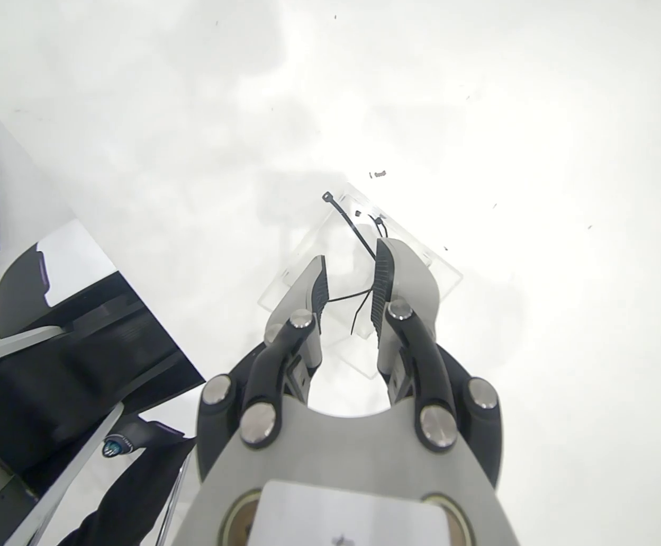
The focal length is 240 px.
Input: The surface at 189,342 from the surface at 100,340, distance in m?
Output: ~0.47 metres
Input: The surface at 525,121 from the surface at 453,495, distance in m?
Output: ~0.21 metres
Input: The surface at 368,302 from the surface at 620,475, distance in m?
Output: ~0.32 metres
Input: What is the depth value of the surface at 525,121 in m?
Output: ~0.15 metres
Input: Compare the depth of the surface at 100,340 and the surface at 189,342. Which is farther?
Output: the surface at 100,340
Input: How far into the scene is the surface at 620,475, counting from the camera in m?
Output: ~0.22 metres
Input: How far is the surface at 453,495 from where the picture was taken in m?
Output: ~0.05 metres
